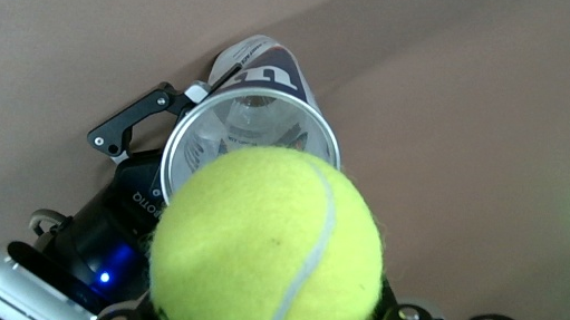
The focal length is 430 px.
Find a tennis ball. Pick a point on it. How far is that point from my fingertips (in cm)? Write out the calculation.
Where the fingertips would meet: at (275, 271), depth ~ 16.4 cm
Tennis ball: at (268, 257), depth ~ 10.1 cm
Ahead = object depth - fingertip depth = 10.1 - 16.4 = -6.3 cm
Right of the fingertips ~ 0.2 cm
Down from the fingertips ~ -2.6 cm
Total distance = sqrt(ahead**2 + right**2 + down**2) = sqrt((-6.3)**2 + 0.2**2 + (-2.6)**2) = 6.8 cm
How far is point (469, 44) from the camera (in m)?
0.410
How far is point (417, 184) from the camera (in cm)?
45.7
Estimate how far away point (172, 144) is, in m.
0.174
